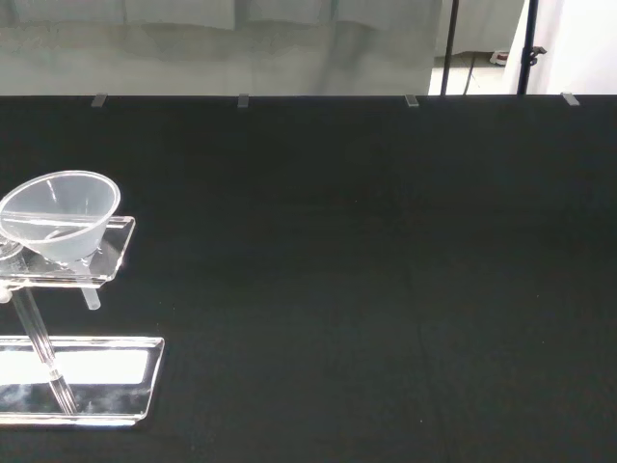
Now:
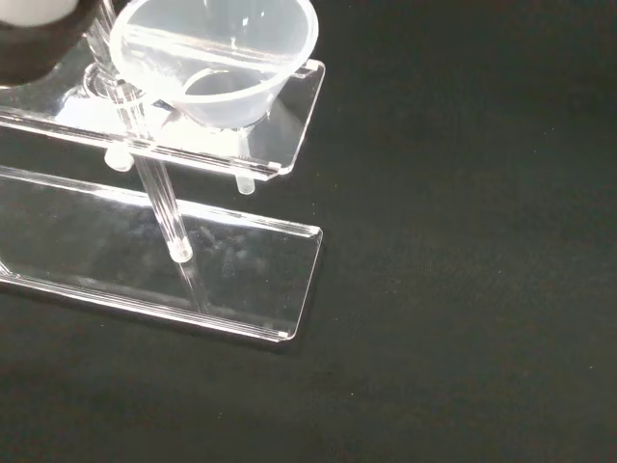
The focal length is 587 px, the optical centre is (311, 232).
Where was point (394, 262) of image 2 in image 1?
[219, 352]
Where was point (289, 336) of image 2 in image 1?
[142, 416]
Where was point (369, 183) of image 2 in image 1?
[199, 302]
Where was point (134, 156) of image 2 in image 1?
[12, 292]
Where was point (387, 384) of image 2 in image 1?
[216, 435]
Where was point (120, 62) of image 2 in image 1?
[3, 231]
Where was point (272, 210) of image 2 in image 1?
[125, 332]
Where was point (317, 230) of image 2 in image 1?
[160, 339]
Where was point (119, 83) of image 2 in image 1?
[1, 246]
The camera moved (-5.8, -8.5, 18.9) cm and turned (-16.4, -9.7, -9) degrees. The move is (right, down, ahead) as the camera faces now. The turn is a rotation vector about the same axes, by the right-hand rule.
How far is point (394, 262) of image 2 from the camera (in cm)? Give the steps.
Match in image 1: (219, 352)
Lens distortion: small
Corrected for the turn = (219, 352) rotated by (16.4, 9.7, 9) degrees = (316, 174)
Shift in y = 174 - 262 = -88 px
Pixels from centre = 174 - 232 = -58 px
Depth = (focal length · move down - pixels from centre · move ahead) / shift = (587 · (-8.5) - (-58) · 18.9) / (-88) = (-4989.5 - (-1096.2)) / (-88) = -3893.3 / (-88) = 44.2 cm
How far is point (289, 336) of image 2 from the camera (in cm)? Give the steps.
Match in image 1: (142, 416)
Lens distortion: small
Corrected for the turn = (142, 416) rotated by (16.4, 9.7, 9) degrees = (238, 221)
Shift in y = 221 - 336 = -115 px
Pixels from centre = 221 - 232 = -11 px
Depth = (focal length · move down - pixels from centre · move ahead) / shift = (587 · (-8.5) - (-11) · 18.9) / (-115) = (-4989.5 - (-207.9)) / (-115) = -4781.6 / (-115) = 41.6 cm
